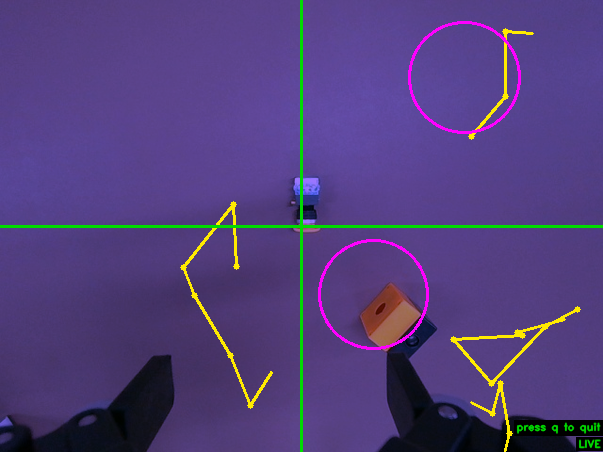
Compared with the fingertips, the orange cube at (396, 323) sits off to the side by 0.14 m to the right.
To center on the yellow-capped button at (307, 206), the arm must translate right.
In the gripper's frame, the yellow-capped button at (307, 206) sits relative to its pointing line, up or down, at 0.05 m up.
